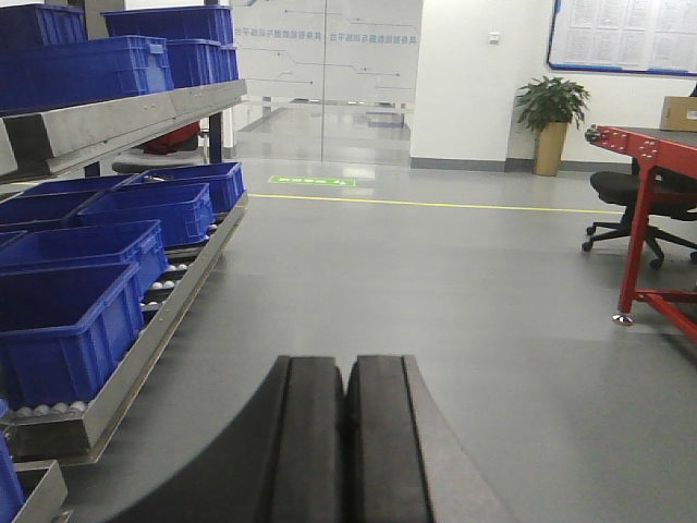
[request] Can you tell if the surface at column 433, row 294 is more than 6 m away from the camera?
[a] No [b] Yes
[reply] a
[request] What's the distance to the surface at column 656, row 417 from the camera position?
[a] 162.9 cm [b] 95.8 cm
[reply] a
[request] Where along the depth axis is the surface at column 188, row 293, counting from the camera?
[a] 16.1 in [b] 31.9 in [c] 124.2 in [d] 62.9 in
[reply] d
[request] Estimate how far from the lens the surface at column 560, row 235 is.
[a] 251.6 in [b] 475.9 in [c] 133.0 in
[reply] c
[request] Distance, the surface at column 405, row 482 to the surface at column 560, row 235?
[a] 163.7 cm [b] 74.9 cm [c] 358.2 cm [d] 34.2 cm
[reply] c
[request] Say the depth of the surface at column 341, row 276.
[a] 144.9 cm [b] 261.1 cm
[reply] b
